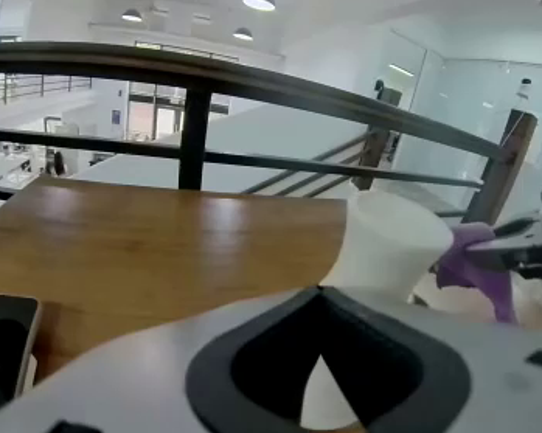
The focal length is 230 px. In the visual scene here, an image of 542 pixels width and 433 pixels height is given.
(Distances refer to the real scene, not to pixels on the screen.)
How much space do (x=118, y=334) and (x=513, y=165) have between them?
5.735 ft

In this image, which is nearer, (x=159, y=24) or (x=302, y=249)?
(x=302, y=249)

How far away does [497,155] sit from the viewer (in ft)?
2.747

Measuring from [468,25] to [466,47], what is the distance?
0.347m

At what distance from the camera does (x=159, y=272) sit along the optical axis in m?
0.312

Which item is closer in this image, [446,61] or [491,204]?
[491,204]

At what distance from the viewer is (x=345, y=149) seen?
2.186m

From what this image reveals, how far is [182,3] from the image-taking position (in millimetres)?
3656

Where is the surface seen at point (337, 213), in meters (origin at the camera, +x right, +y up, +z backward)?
(0.159, 0.005, -0.548)

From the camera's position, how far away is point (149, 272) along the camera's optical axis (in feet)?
1.011

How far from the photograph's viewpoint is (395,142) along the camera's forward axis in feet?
11.614

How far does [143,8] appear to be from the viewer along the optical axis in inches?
144.01

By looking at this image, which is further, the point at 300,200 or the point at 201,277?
the point at 300,200

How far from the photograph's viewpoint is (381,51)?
2.448 metres

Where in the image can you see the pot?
(399,241)

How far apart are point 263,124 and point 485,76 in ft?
11.035

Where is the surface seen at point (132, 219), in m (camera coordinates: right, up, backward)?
(-0.240, -0.012, -0.393)

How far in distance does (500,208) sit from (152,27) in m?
6.683
